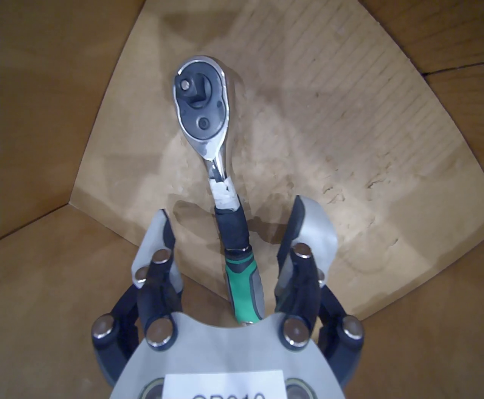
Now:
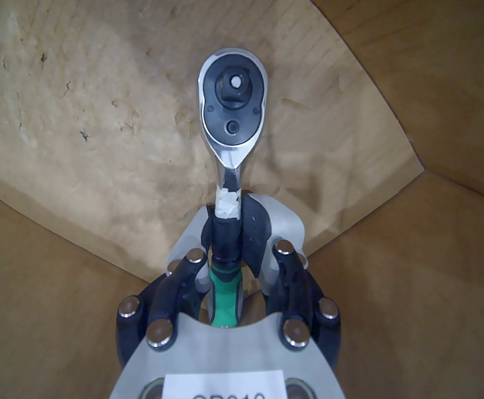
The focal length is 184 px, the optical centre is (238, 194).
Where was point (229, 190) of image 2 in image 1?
moved
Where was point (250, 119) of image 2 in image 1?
moved
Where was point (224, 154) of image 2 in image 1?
moved
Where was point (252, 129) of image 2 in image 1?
moved
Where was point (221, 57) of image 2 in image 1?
moved
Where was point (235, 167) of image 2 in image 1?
moved
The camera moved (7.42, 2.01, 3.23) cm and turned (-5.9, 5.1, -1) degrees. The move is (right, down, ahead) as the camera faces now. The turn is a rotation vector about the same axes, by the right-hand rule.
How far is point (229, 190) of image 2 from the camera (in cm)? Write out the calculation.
Same point in image 1: it moved, so can't triangulate
Depth ~ 10.1 cm
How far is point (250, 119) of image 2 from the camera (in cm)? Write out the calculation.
Same point in image 1: it moved, so can't triangulate
Depth ~ 8.4 cm
